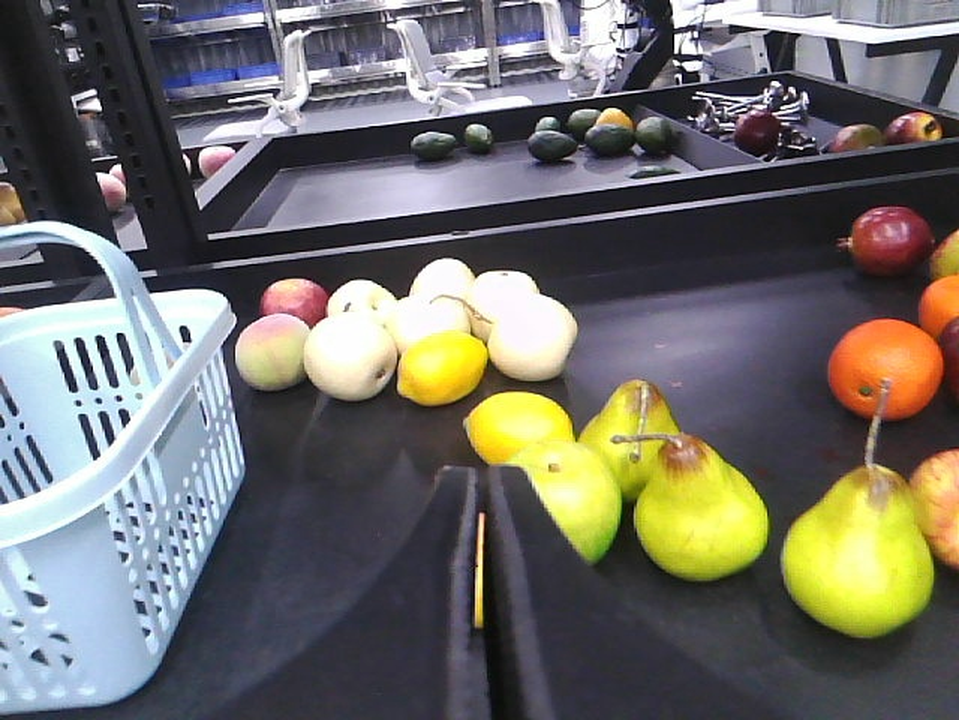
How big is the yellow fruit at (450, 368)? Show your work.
True span ≈ 8.0 cm
Opposite edges: (397, 368), (484, 368)
Span in the image = 484 - 397 = 87 px
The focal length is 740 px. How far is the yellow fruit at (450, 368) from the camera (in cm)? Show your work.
Depth = focal length × true span / span in the image = 740 × 8.0 / 87 = 68.0 cm
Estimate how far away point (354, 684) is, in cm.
6.2
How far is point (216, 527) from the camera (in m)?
0.54
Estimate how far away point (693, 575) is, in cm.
43.9
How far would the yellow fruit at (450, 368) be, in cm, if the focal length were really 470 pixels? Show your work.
Depth = focal length × true span / span in the image = 470 × 8.0 / 87 = 43.2 cm
